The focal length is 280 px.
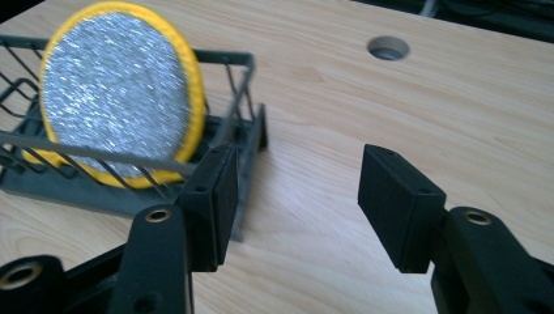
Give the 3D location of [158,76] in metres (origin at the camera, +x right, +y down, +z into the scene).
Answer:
(-0.078, -0.054, 0.188)

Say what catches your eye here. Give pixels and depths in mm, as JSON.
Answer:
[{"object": "basket", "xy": [39, 187], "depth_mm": 245}, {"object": "disc", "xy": [118, 92], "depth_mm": 195}]

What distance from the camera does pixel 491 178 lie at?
9.25 inches

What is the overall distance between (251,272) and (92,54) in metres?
0.191

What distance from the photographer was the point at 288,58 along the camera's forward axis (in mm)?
336

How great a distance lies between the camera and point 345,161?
9.97 inches

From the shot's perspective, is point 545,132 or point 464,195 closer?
point 464,195

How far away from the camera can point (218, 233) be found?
7.9 cm

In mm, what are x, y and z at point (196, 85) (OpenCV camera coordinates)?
(-51, -47, 183)

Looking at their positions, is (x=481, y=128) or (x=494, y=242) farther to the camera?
(x=481, y=128)

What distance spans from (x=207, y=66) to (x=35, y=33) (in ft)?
0.933

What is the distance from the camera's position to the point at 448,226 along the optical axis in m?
0.071

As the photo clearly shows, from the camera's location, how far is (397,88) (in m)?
0.298

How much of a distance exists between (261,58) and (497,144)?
25.6 centimetres

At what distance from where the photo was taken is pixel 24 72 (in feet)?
1.186

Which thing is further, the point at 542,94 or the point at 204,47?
the point at 204,47

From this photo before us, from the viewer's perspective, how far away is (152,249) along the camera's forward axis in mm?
60

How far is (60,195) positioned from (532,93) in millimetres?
453
